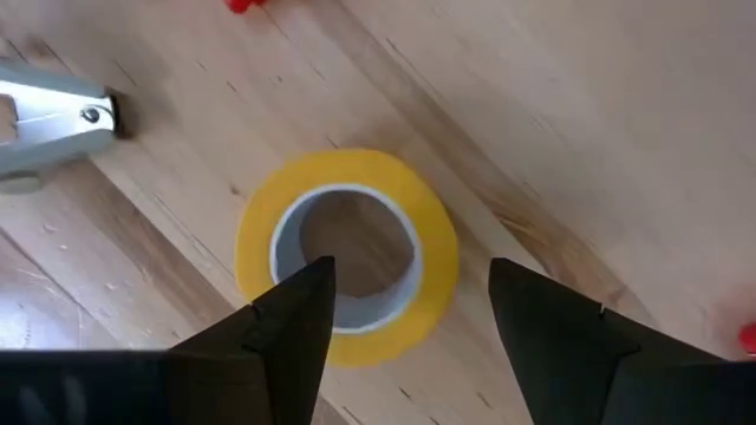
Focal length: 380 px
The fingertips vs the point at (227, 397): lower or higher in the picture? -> The fingertips are higher in the picture.
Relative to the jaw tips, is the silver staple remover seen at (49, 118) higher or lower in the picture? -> The silver staple remover seen at (49, 118) is higher in the picture.
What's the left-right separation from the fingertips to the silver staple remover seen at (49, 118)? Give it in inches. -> Measured left/right from the fingertips, the silver staple remover seen at (49, 118) sits 4.5 in to the left.
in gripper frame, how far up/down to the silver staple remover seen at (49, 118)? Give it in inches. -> The gripper's vertical error to the silver staple remover seen at (49, 118), expressed in its own frame, is 1.7 in up.
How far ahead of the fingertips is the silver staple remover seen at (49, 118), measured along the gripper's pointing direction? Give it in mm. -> The along-axis distance from the fingertips to the silver staple remover seen at (49, 118) works out to 24 mm.
